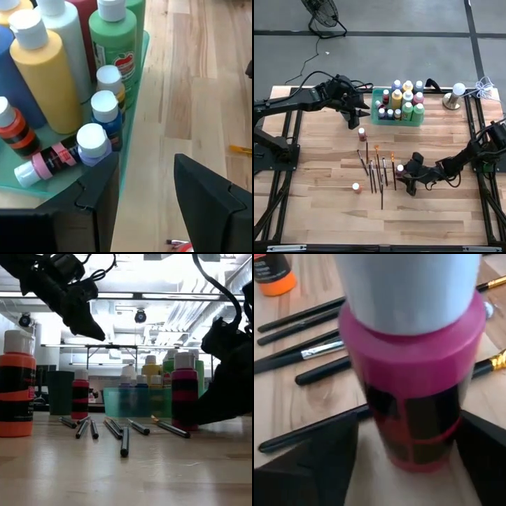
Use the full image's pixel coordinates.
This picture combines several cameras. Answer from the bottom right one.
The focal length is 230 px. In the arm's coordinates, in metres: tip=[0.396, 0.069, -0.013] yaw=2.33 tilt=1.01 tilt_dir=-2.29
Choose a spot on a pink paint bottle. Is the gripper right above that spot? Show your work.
Pink paint bottle: pixel (411, 369)
Spot straight below the gripper: (411, 419)
Offset right in the image ≈ 0.004 m
Offset up in the image ≈ -0.022 m (measured parallel to the ground, though from here the point appears above the landing spot)
Image right, in the arm's axes = (cos(yaw), sin(yaw)) = (cos(2.33), sin(2.33)) = (-0.688, 0.725)
Image up, in the arm's axes = (-sin(yaw), cos(yaw)) = (-0.725, -0.688)
Move = offset right * image right + offset up * image up = 0.004 * (-0.688, 0.725) + (-0.022) * (-0.725, -0.688) = (0.013, 0.018) m
New position = tip + move = (0.396, 0.069) + (0.013, 0.018) = (0.409, 0.087) m
Distance to move = sqrt(0.013^2 + 0.018^2) = 0.022 m
Lined up (within 0.02 m)? 0.022 >= 0.02, so no
